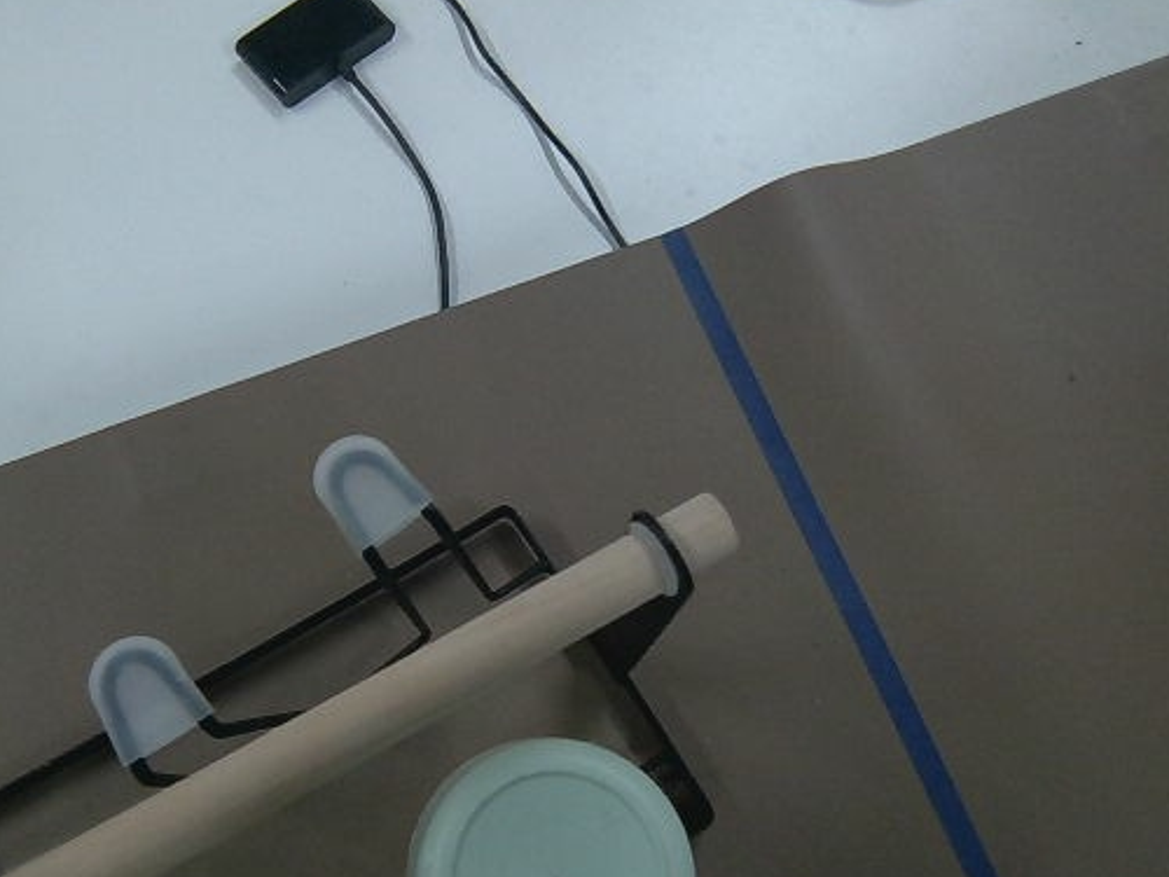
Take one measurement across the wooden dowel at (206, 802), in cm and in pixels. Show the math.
Physical size ≈ 1.3 cm
Edges: (192, 777), (225, 838)
Apparent size = √((225 − 192)² + (838 − 777)²) = 69 px
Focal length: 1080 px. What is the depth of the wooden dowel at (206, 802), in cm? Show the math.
Depth = focal length × physical size / apparent size = 1080 × 1.3 / 69 = 20.3 cm
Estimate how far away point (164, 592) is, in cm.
40.4
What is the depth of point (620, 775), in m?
0.229
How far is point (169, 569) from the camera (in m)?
0.406
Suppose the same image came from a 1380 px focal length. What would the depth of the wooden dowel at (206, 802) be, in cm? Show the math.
Depth = focal length × physical size / apparent size = 1380 × 1.3 / 69 = 26.0 cm
